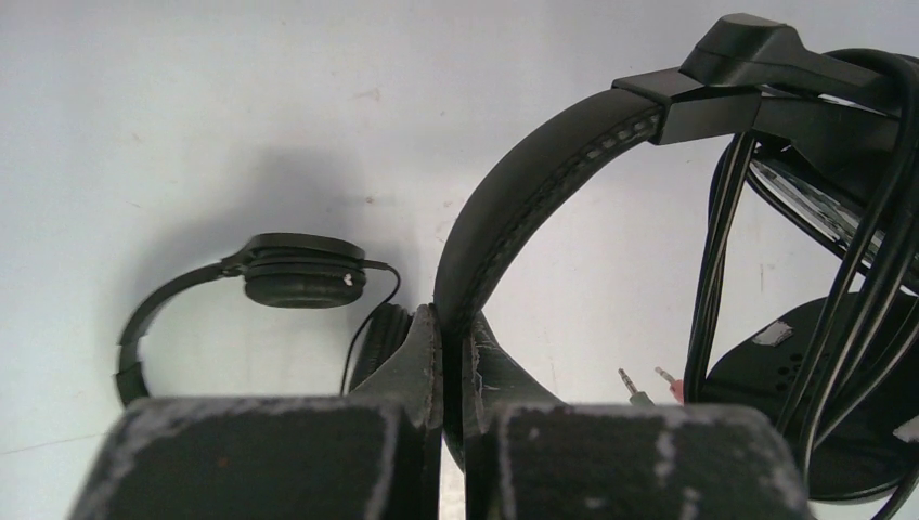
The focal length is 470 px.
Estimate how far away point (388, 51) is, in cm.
31.5
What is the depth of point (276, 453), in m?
0.032
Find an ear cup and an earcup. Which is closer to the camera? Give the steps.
Ear cup: pixel (295, 281), depth ≈ 24.4 cm
Earcup: pixel (390, 322), depth ≈ 27.4 cm
Compare the depths: 24.4 < 27.4
Closer: ear cup
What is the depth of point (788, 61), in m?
0.099
